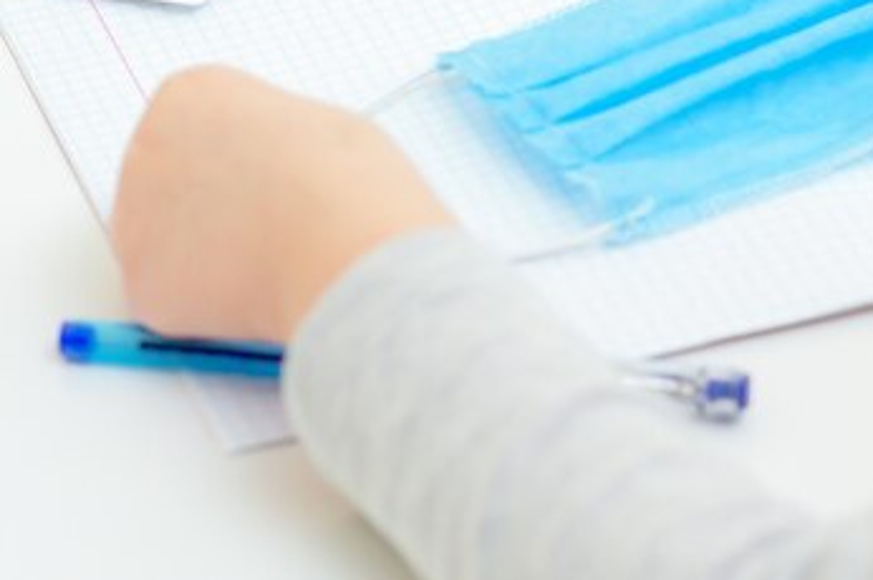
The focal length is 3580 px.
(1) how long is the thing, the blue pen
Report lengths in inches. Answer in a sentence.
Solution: I make the blue pen about 6.2 inches.
